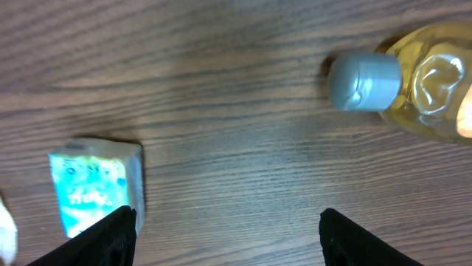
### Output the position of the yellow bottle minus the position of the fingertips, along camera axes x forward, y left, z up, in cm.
(2.4, -8.8, 5.9)

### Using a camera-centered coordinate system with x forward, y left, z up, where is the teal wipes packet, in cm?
(15.1, 8.7, -2.1)

